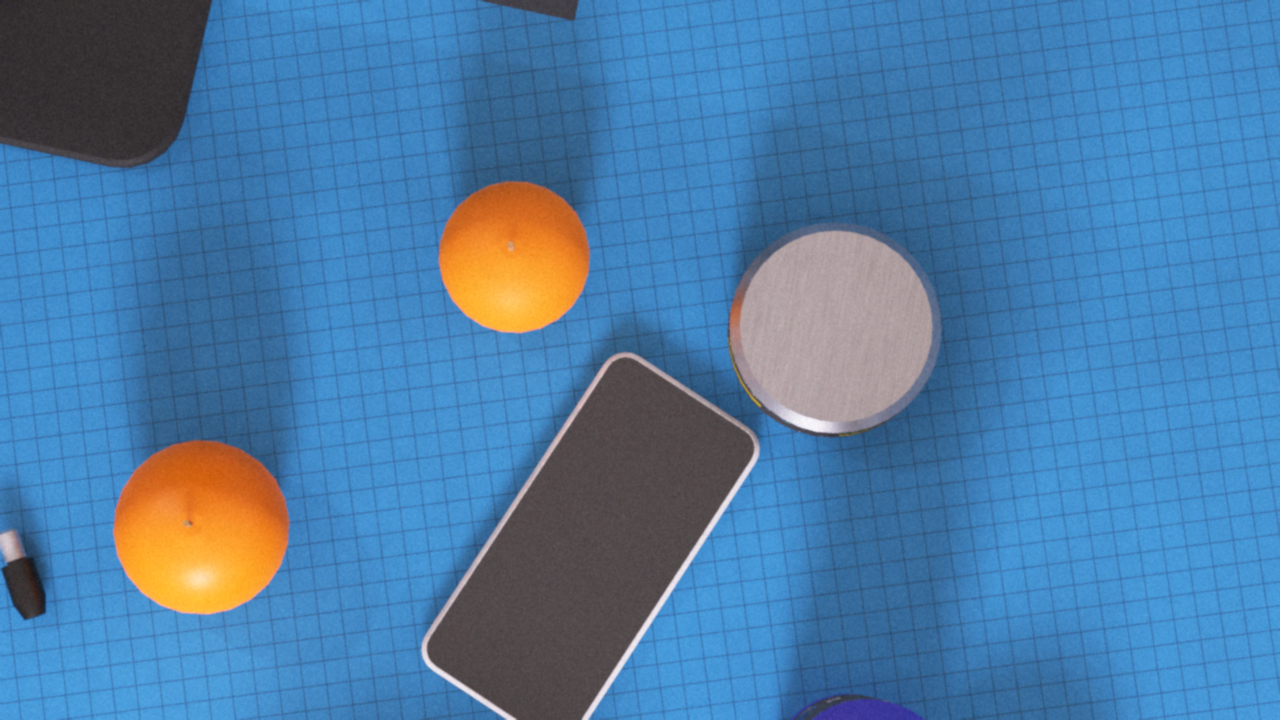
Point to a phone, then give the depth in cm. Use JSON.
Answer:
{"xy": [591, 545], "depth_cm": 119.6}

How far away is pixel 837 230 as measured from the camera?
1.182m

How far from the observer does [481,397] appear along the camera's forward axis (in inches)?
47.65

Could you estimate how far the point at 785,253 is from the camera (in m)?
1.181

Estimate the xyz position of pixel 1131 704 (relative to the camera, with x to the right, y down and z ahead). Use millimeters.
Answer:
(200, 140, 1199)

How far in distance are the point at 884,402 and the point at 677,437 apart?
8.7 centimetres

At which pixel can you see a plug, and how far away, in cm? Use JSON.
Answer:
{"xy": [21, 577], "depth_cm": 119.0}

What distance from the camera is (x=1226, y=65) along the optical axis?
1.223m

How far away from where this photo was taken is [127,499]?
3.789ft

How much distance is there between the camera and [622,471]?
1199mm

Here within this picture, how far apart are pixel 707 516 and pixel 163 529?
219 millimetres

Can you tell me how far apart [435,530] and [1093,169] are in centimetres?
31.0

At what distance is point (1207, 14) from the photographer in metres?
1.225

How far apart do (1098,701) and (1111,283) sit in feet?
0.562

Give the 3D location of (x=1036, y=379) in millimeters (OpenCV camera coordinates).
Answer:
(163, 8, 1211)

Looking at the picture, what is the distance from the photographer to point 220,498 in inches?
45.08

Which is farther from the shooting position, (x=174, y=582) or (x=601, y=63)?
(x=601, y=63)
